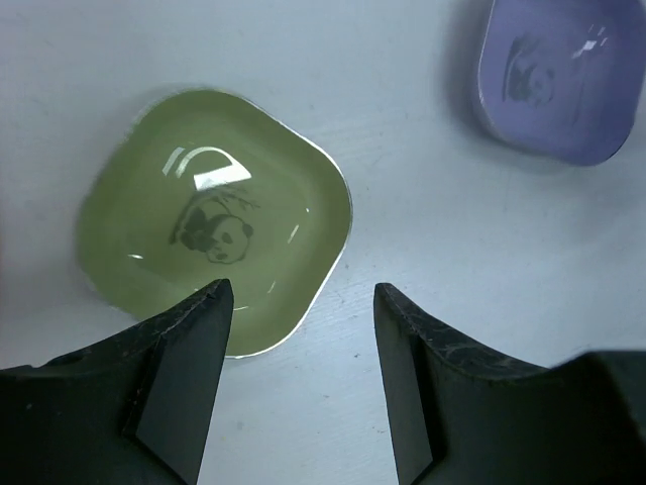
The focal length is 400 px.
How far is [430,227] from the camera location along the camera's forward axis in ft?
1.008

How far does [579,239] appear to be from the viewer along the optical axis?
344 mm

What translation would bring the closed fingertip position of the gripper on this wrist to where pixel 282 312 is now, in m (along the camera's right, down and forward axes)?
(-0.017, 0.027, 0.115)

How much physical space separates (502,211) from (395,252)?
100 mm

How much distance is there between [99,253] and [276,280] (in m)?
0.111

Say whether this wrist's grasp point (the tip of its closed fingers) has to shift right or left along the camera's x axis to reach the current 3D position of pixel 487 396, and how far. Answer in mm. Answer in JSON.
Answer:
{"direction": "right", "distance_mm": 27}

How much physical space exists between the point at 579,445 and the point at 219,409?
10.86 inches

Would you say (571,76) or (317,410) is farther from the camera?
(571,76)

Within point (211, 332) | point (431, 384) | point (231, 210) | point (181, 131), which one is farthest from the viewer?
point (231, 210)

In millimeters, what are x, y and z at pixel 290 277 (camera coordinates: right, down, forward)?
(-17, 21, 275)

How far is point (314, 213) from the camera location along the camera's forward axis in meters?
0.274

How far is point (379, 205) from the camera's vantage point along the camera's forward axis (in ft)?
0.968

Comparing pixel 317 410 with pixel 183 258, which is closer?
pixel 183 258

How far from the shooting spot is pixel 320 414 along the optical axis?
298 millimetres

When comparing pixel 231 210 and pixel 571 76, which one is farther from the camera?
pixel 571 76

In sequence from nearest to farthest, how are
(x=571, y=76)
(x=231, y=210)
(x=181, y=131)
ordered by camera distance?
1. (x=181, y=131)
2. (x=231, y=210)
3. (x=571, y=76)

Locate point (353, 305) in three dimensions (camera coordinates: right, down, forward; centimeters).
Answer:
(2.9, 4.4, 29.7)

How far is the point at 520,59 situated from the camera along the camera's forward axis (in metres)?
0.311

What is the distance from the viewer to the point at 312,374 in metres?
0.294

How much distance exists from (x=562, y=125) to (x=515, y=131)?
47 mm

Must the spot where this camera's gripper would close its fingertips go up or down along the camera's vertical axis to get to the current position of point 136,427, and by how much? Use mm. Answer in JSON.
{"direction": "down", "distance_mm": 17}

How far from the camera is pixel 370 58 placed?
28.3cm

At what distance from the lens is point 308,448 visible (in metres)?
0.298

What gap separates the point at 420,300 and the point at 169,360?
250mm

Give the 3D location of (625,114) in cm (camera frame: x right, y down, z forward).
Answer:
(24.3, -10.3, 30.7)

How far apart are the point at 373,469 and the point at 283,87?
0.298m

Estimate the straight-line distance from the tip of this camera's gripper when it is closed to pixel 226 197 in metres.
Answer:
0.137
